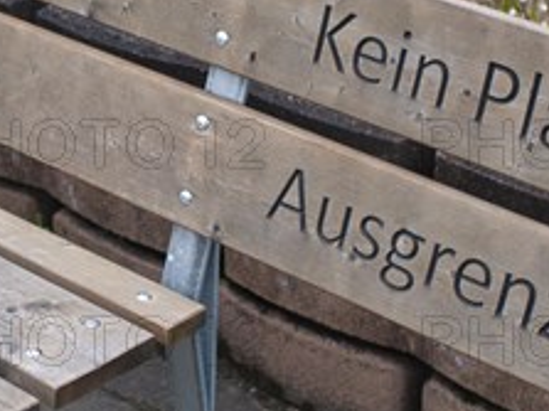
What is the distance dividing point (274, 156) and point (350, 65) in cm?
18

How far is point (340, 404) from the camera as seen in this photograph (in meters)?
3.24

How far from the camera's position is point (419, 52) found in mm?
2483

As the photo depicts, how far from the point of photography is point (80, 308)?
258 centimetres

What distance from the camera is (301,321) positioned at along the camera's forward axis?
3225 mm

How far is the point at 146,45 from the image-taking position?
310cm

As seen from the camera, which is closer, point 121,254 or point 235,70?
point 235,70

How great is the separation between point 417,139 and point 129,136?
0.51m

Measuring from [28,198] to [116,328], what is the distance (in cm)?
105

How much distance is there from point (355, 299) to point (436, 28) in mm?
419

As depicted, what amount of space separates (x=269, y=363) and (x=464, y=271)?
3.02 ft

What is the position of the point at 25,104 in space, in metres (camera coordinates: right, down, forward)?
(-0.41, -0.17, 2.92)

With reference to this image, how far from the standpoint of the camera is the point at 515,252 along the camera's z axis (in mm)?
2406

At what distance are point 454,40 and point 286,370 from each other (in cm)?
103

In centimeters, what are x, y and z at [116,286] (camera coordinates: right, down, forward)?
(-24, 12, 266)

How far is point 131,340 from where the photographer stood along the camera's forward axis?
2.50 metres

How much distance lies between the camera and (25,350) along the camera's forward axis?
2456 mm

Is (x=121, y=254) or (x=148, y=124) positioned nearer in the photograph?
(x=148, y=124)

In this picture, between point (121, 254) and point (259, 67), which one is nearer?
point (259, 67)

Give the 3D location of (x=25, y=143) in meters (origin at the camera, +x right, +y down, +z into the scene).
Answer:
(-0.41, -0.10, 2.93)

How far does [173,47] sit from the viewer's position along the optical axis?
2770 millimetres
